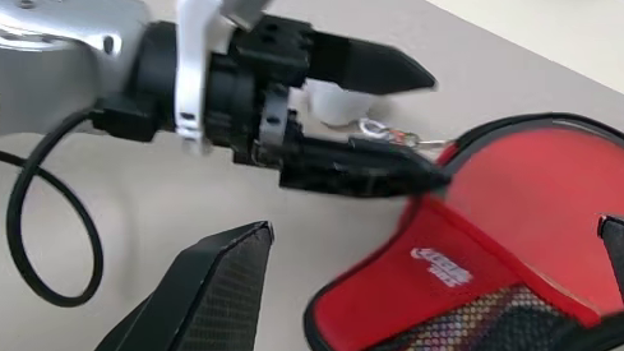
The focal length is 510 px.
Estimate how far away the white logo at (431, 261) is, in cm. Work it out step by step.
Real size ≈ 3.6 cm
Edge pixels: (413, 249), (464, 283)
Apparent size = √((464 - 413)² + (283 - 249)²) = 61 px
Distance = focal length × real size / apparent size = 510 × 3.6 / 61 = 30.1 cm
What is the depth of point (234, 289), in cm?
8.2
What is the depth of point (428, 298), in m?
0.273
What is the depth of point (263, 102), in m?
0.230
